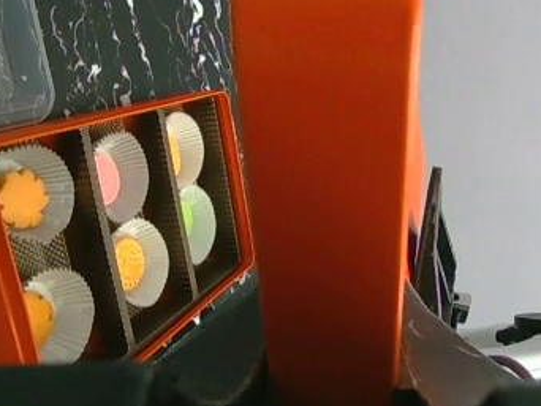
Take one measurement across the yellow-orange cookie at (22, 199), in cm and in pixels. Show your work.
Real span ≈ 4.2 cm
Opposite edges: (22, 169), (22, 228)
Span in the image = 228 − 169 = 59 px
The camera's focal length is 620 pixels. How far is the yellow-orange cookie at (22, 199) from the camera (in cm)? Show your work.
Distance = focal length × real span / span in the image = 620 × 4.2 / 59 = 44.1 cm
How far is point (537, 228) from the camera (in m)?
0.987
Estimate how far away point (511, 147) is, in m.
0.966
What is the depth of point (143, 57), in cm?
61.6
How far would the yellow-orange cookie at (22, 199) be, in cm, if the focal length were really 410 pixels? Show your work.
Distance = focal length × real span / span in the image = 410 × 4.2 / 59 = 29.2 cm
